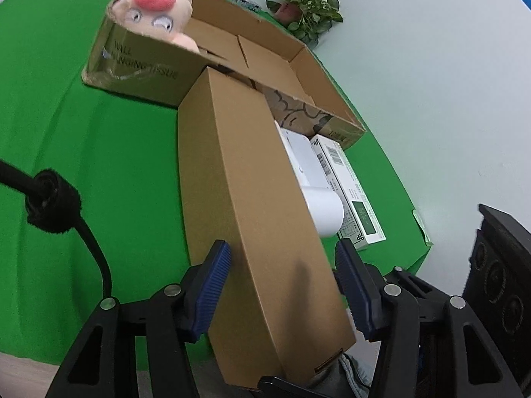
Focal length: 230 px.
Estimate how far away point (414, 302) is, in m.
0.064
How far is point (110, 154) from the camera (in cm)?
15.8
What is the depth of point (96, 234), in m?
0.121
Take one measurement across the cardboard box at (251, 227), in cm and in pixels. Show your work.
Real span ≈ 9.6 cm
Opposite edges: (188, 249), (307, 208)
Apparent span = sqrt((307 - 188)^2 + (249 - 208)^2) = 126 px
